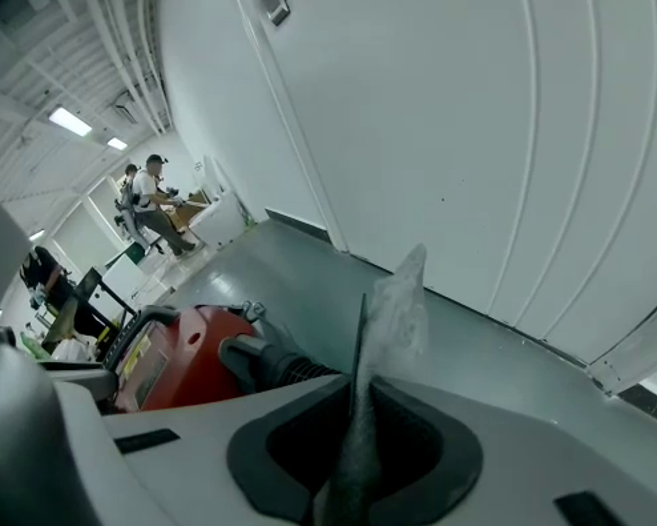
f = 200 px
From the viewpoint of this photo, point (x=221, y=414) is 5.8 cm away.
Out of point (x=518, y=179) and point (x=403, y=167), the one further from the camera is point (x=403, y=167).
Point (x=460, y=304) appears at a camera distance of 49.4 cm.
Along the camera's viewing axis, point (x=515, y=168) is 21.1 cm out.
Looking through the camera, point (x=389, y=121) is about 34.2 cm away.
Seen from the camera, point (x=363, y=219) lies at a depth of 62.5 cm.
